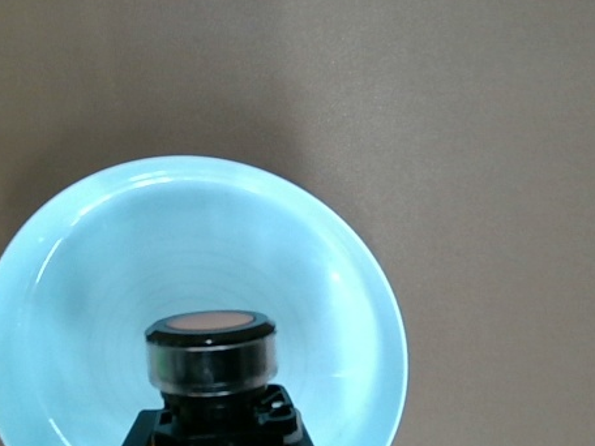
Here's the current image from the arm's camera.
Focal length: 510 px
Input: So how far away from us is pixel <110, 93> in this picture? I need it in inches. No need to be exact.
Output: 8 in
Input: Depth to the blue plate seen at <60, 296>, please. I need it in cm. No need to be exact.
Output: 21 cm
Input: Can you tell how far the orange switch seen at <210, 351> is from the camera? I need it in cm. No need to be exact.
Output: 13 cm
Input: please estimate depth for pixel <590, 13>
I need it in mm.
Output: 209 mm
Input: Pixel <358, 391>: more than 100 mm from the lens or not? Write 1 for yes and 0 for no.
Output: 1
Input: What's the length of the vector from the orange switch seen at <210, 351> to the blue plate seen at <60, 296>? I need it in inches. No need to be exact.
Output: 5 in
